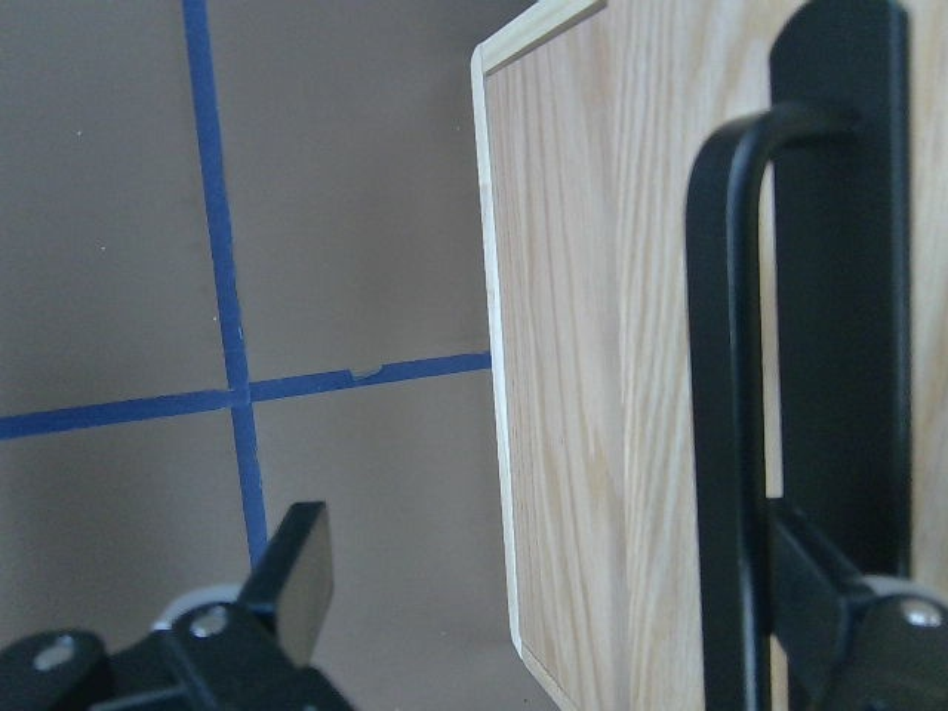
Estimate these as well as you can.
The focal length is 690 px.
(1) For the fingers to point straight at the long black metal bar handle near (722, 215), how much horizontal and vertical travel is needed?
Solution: 1.3 in to the right, then 2.7 in up
